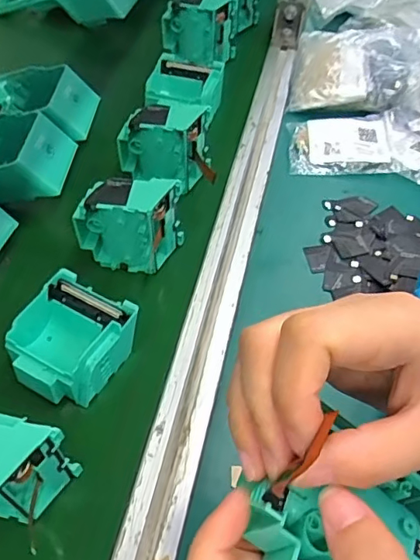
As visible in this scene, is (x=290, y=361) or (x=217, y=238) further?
(x=217, y=238)

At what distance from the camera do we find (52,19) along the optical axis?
69.9 centimetres

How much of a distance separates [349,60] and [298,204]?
0.204m

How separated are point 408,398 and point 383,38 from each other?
1.784 ft

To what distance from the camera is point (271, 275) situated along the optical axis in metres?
0.438

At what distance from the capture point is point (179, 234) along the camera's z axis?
1.488ft

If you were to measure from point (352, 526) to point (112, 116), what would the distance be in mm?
526

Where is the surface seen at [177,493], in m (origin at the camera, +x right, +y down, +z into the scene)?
(-0.021, 0.140, 0.328)

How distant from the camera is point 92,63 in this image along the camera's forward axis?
69.5cm

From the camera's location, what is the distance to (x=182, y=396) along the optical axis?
36.8cm

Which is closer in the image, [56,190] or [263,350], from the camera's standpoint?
[263,350]

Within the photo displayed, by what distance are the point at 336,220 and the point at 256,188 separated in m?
0.084

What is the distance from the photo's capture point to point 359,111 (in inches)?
22.32

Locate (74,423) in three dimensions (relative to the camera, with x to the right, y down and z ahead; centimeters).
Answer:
(-10.0, 10.7, 37.8)

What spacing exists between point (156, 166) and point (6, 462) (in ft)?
1.001

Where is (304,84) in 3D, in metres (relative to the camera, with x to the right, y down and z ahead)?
(0.104, -0.210, 0.570)

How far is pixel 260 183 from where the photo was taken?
51.1 cm

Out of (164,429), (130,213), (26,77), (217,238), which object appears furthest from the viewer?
(26,77)

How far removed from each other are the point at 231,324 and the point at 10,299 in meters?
0.188

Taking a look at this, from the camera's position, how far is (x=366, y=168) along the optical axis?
1.692 ft

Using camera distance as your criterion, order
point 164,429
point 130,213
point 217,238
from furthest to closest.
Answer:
point 217,238
point 130,213
point 164,429

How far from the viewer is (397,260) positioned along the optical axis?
1.459 feet

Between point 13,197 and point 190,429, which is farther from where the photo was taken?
point 13,197
